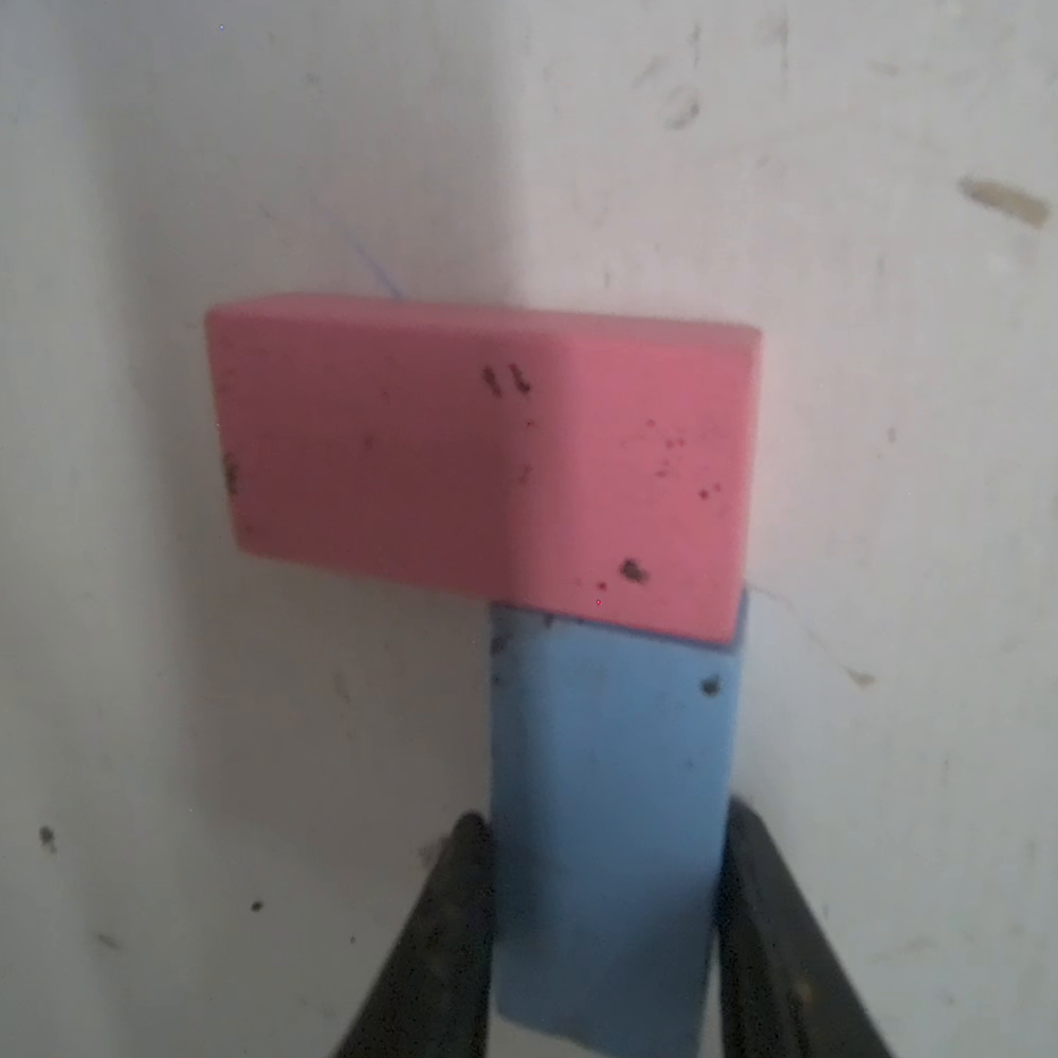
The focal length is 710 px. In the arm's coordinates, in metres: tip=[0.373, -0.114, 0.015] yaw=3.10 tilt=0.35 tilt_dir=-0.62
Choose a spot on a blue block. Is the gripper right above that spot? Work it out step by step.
Blue block: pixel (610, 718)
Going straight down, the gripper lands at: (606, 839)
Offset right in the picture ≈ 0.003 m
Offset up in the picture ≈ 0.025 m
Picture right, in the arm's axes = (cos(yaw), sin(yaw)) = (cos(3.10), sin(3.10)) = (-0.999, 0.042)
Picture up, in the arm's axes = (-sin(yaw), cos(yaw)) = (-0.042, -0.999)
Move = offset right · picture right + offset up · picture up = 0.003 · (-0.999, 0.042) + 0.025 · (-0.042, -0.999) = (-0.004, -0.025) m
New position = tip + move = (0.373, -0.114) + (-0.004, -0.025) = (0.369, -0.139) m
Length of the move = √((-0.004)² + (-0.025)²) = 0.025 m
Lined up (within 0.02 m)? 0.025 ≥ 0.02, so no
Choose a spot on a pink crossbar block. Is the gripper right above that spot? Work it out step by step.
Pink crossbar block: pixel (485, 458)
Going straight down, the gripper lands at: (606, 839)
Offset right in the picture ≈ -0.010 m
Offset up in the picture ≈ 0.052 m
Picture right, in the arm's axes = (cos(yaw), sin(yaw)) = (cos(3.10), sin(3.10)) = (-0.999, 0.042)
Picture up, in the arm's axes = (-sin(yaw), cos(yaw)) = (-0.042, -0.999)
Move = offset right · picture right + offset up · picture up = -0.010 · (-0.999, 0.042) + 0.052 · (-0.042, -0.999) = (0.008, -0.052) m
New position = tip + move = (0.373, -0.114) + (0.008, -0.052) = (0.381, -0.166) m
Length of the move = √(0.008² + (-0.052)²) = 0.053 m
Lined up (within 0.02 m)? 0.053 ≥ 0.02, so no
